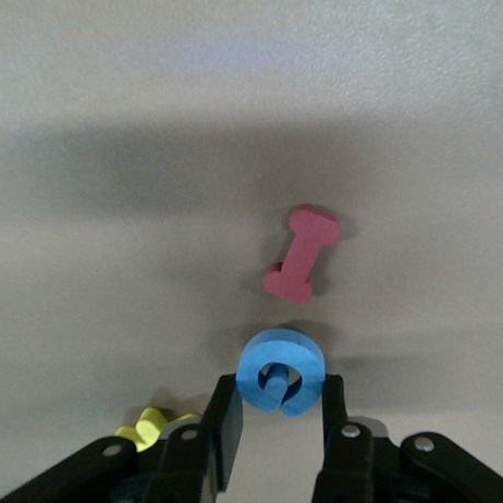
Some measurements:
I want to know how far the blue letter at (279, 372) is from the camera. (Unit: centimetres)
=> 15.0
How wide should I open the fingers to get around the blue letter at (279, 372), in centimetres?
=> 3.1
